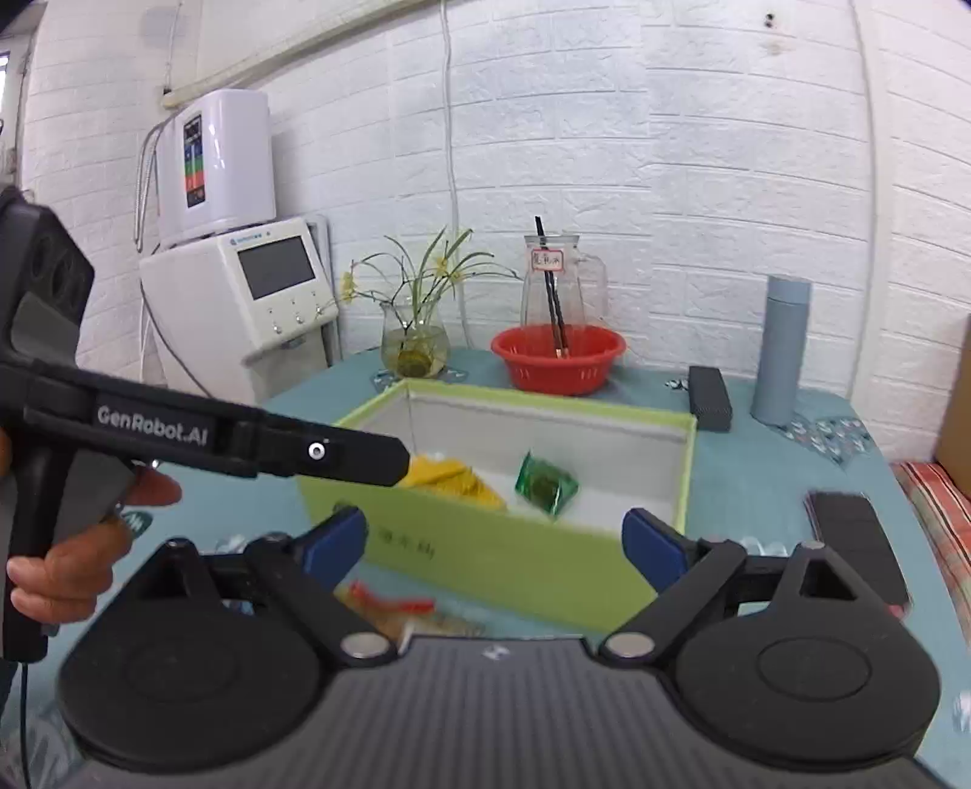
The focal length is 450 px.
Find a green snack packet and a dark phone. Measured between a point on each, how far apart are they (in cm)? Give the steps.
Green snack packet: at (545, 483), depth ≈ 38.1 cm
Dark phone: at (856, 547), depth ≈ 28.2 cm
Gap in the image plane ≈ 27.0 cm
Depth gap = 38.1 − 28.2 = 9.9 cm
Straight-line distance = √(gap in the image plane² + depth gap²) = √(27.0² + 9.9²) = 28.8 cm
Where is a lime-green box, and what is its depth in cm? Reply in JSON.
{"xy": [504, 559], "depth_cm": 26.4}
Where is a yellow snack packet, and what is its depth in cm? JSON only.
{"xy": [453, 477], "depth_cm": 38.3}
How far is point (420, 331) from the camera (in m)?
0.681
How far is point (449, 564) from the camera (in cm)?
29.0
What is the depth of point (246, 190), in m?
0.679
